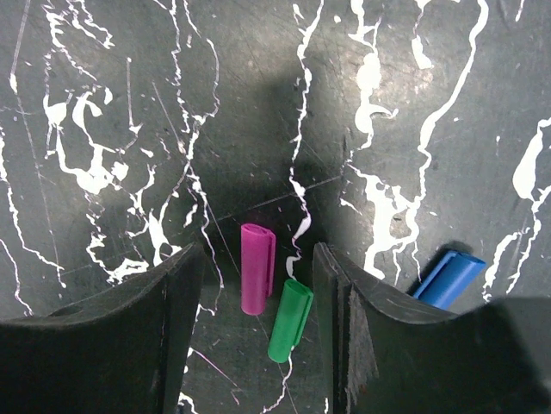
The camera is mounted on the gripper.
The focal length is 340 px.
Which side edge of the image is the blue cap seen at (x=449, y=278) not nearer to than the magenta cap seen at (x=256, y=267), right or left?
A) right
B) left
B
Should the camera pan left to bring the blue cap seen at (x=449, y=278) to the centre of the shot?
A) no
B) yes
A
